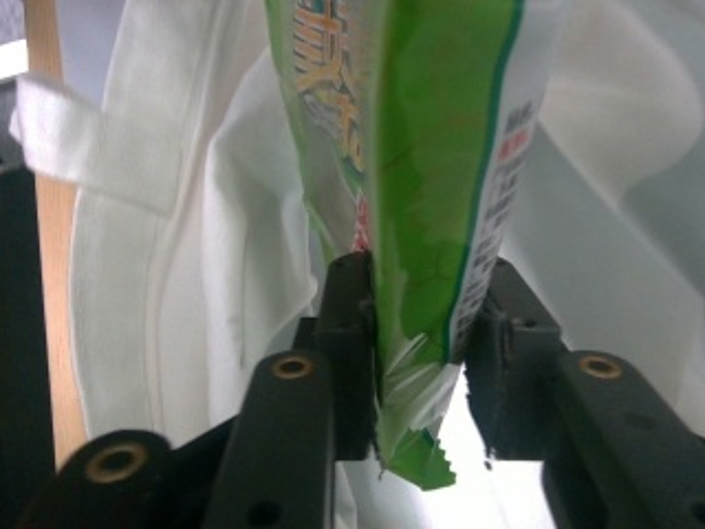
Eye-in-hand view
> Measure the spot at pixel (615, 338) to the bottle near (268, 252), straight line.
I'd need a view that shows the bottle, and this one doesn't.
